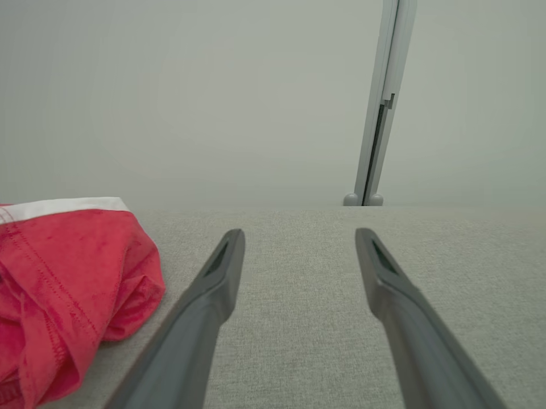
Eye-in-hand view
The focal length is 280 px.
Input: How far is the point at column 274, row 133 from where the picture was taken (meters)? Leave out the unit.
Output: 0.699
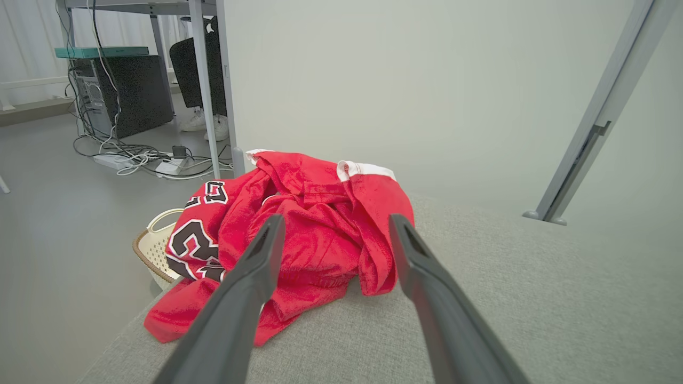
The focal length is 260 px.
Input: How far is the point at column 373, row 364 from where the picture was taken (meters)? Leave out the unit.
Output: 0.203
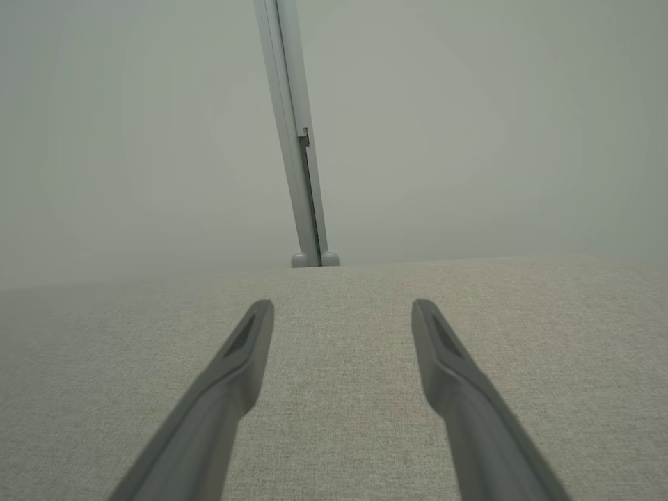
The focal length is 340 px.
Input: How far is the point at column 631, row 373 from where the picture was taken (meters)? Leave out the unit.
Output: 0.235
